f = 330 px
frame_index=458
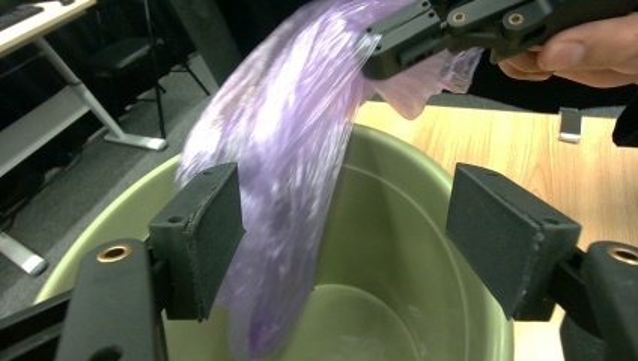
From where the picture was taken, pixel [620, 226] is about 31.6 cm away.
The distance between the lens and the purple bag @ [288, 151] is 17.4 cm.
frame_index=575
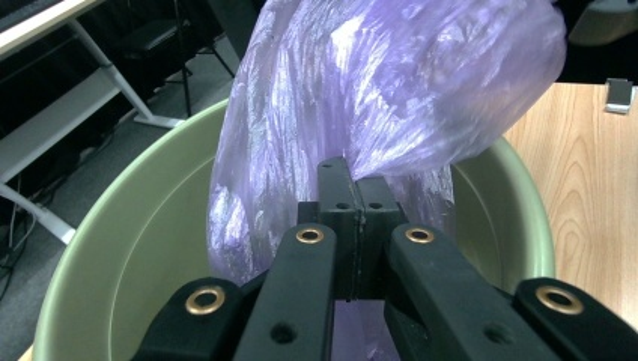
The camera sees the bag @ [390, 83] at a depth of 12.6 cm.
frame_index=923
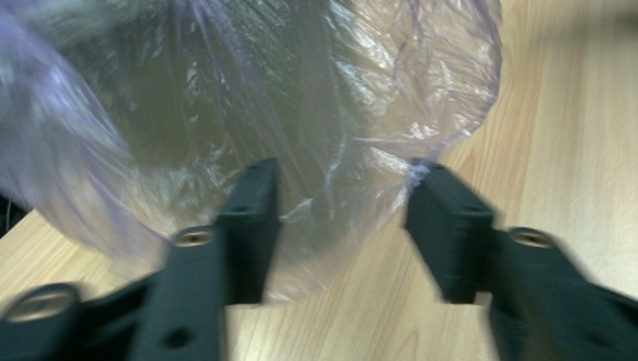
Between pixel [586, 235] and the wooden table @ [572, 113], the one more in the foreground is pixel [586, 235].
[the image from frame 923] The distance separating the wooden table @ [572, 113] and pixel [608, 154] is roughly 4.7 cm.
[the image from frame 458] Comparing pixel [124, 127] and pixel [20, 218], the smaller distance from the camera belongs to pixel [20, 218].
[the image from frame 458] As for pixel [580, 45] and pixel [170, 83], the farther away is pixel [170, 83].
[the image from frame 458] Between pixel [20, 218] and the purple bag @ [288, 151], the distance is 208.1 cm.
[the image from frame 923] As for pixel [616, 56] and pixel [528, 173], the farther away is pixel [616, 56].
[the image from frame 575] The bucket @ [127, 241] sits 19.1 cm from the camera.
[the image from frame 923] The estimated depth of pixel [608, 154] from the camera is 22.5 cm.
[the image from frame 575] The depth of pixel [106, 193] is 18.6 cm.
